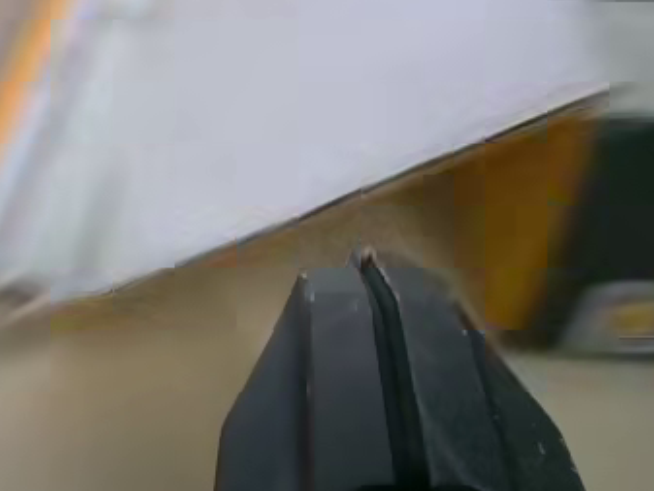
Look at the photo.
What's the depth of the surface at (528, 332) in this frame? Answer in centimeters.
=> Roughly 16 cm from the viewpoint.
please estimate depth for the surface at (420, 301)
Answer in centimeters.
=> I'd estimate 8 cm.
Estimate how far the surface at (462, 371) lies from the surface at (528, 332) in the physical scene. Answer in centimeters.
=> 9 cm or so.
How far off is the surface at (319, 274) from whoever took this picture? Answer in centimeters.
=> Close to 8 cm.
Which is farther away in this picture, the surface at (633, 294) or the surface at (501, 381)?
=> The surface at (633, 294) is further.
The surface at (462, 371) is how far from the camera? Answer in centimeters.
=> 7 cm from the camera.
